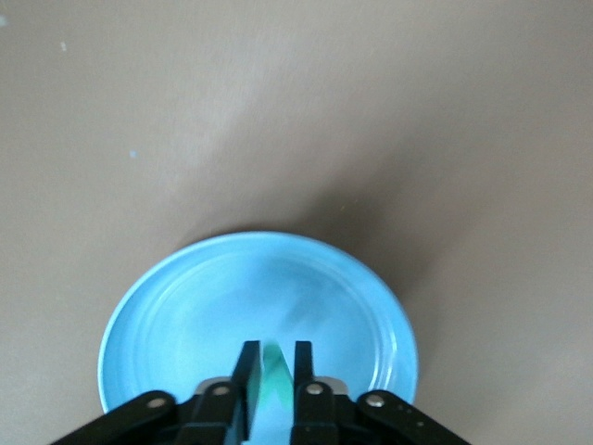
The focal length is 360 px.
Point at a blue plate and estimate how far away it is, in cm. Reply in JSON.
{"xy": [272, 287], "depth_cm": 22.6}
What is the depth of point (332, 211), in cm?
22.7
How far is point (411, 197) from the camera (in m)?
0.23
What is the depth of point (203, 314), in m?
0.23
